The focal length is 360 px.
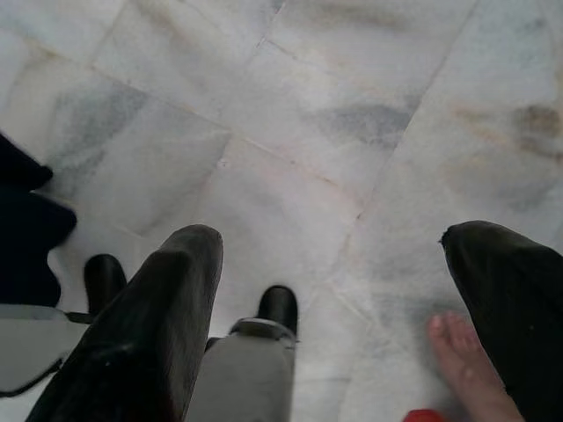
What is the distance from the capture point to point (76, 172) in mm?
651

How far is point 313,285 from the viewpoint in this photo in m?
0.616

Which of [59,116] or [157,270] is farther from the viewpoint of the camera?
[59,116]

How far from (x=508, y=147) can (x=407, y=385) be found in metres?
0.450

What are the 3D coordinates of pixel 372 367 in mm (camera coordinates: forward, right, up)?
(598, 156, -277)

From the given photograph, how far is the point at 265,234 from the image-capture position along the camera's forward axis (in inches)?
24.76

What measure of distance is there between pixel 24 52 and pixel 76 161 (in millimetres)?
242

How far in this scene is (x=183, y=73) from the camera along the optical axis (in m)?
0.661

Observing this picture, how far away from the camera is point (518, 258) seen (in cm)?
7.2

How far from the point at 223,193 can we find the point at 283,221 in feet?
0.390

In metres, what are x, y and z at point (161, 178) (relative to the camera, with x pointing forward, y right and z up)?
(0.644, -0.217, 0.049)

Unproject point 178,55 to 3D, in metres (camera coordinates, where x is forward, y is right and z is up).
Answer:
(0.665, -0.192, 0.280)

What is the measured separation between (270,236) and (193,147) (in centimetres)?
21.4

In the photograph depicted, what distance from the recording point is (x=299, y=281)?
0.618 meters

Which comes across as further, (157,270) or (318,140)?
(318,140)

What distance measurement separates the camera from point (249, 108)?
652mm

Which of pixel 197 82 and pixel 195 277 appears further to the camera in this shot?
pixel 197 82

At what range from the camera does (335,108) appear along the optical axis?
0.648m

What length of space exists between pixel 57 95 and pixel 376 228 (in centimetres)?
64.1

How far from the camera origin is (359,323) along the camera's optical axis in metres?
0.607

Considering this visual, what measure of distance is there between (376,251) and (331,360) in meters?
0.201
